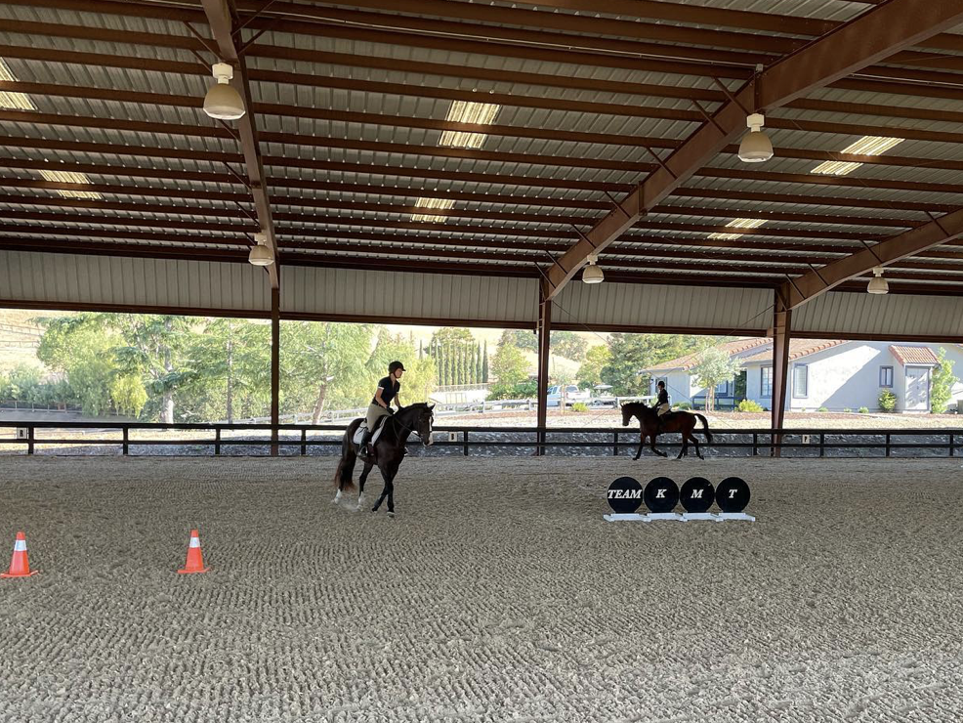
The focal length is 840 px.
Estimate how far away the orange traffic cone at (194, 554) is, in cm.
653.1
